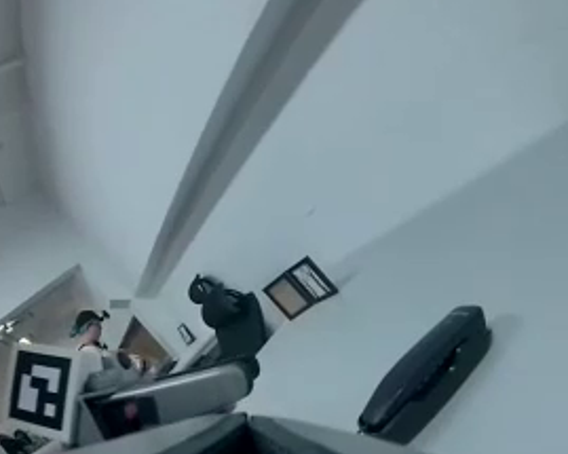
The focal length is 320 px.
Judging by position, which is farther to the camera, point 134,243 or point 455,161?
point 134,243

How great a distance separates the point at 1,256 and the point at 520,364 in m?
3.429

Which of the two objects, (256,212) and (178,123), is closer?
(178,123)

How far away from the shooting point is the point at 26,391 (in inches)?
6.99

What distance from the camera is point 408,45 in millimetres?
745

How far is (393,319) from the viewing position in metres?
0.539

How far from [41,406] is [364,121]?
0.956 meters

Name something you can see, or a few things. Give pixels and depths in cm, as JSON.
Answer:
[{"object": "telephone", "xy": [425, 370], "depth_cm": 28.6}]

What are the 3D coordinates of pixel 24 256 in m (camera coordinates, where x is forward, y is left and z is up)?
(2.396, 2.353, -0.208)

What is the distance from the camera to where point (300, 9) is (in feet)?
2.705

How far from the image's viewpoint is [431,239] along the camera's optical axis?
0.718 meters

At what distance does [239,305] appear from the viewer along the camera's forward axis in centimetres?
121.9

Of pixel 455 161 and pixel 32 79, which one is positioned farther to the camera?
pixel 32 79

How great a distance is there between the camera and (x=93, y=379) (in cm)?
21.1

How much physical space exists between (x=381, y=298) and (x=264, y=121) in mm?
742

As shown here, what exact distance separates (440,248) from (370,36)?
570mm

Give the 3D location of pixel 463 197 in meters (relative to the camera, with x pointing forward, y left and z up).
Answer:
(0.786, -0.470, 0.086)

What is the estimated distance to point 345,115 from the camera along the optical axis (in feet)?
3.090
